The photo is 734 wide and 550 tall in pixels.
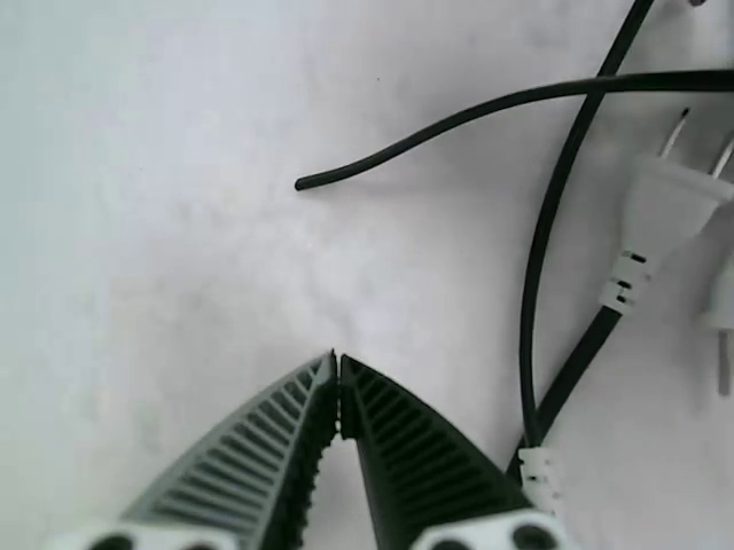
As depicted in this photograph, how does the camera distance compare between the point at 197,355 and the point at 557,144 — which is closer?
the point at 557,144

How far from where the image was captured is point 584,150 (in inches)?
5.77

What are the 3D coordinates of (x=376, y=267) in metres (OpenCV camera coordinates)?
(0.002, -0.002, 0.168)

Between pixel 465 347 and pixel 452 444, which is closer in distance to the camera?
pixel 452 444

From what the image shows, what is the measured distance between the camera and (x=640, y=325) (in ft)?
0.449

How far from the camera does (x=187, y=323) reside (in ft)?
0.643

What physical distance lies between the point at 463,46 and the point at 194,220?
0.379 feet

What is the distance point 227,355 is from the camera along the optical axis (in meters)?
0.188

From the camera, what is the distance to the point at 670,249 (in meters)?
0.135

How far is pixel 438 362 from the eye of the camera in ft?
0.515

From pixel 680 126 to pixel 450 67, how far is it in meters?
0.068

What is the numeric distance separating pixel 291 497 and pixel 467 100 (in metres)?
0.125

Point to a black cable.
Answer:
(530, 298)

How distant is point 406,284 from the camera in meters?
0.163

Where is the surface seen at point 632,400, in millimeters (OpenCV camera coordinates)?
(69, 33, 136)

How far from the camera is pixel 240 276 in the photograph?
0.189 metres

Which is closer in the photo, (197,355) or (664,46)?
(664,46)

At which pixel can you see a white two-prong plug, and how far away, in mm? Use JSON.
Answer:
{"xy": [666, 201], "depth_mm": 136}

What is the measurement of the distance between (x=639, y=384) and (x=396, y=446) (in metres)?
0.076
